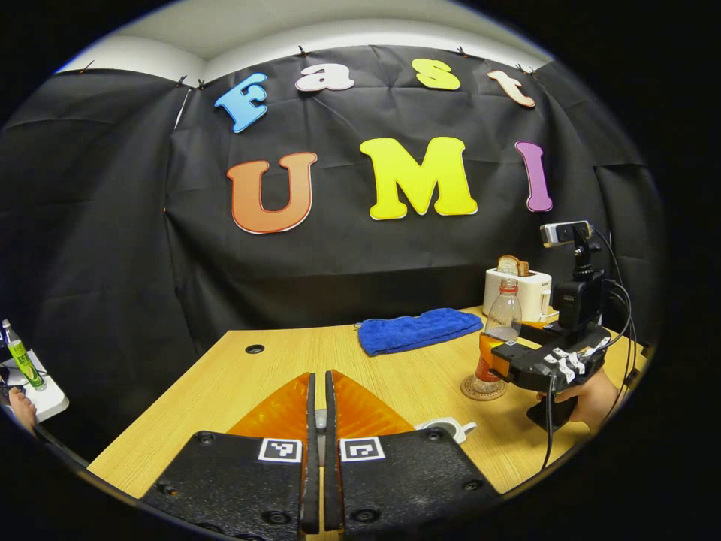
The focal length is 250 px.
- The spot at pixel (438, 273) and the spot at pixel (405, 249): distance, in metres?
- That's roughly 0.126 metres.
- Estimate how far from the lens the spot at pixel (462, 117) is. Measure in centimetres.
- Close to 63.0 centimetres.
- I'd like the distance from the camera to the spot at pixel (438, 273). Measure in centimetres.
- Approximately 68.2 centimetres.
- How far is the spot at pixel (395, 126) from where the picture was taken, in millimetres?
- It's 636 millimetres away.
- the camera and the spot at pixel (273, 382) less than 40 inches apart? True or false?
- True
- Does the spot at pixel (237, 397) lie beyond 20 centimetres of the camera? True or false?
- True
